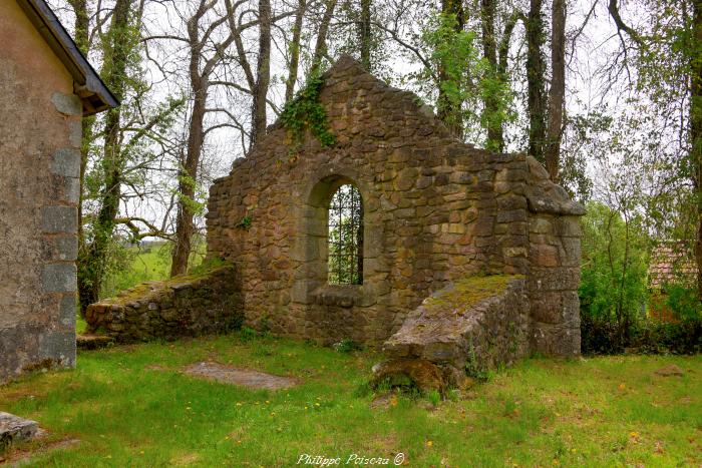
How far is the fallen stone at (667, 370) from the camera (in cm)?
655.5
